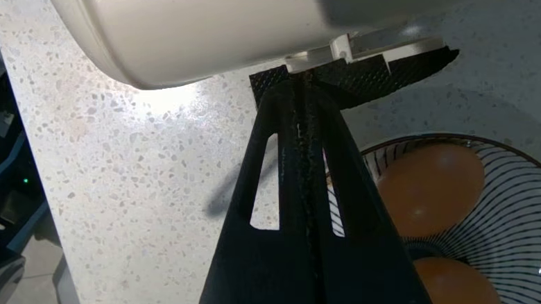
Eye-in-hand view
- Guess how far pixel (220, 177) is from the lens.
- 0.27 metres.
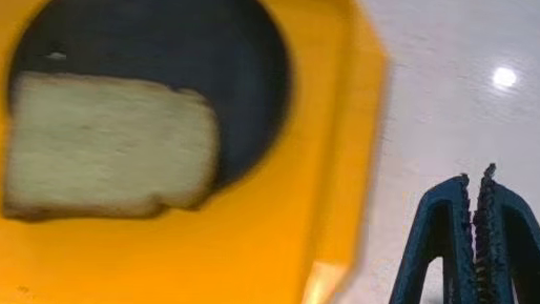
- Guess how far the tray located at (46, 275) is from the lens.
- 0.49 metres.
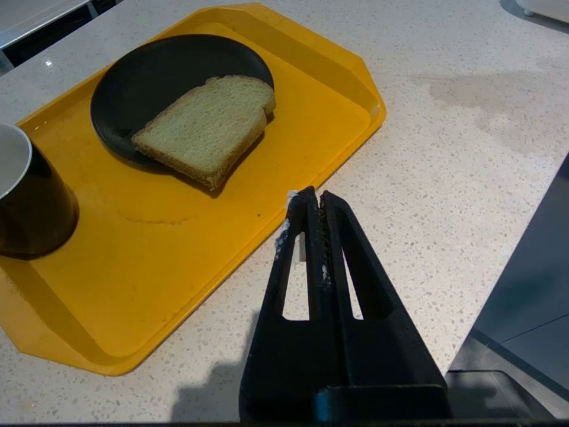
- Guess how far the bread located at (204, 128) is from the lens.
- 0.38 metres.
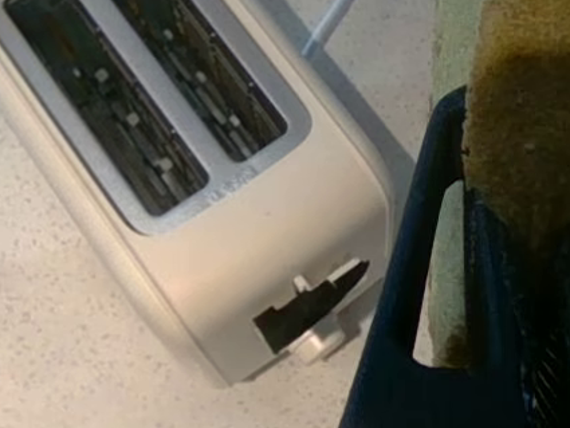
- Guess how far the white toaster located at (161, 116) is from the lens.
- 0.40 metres.
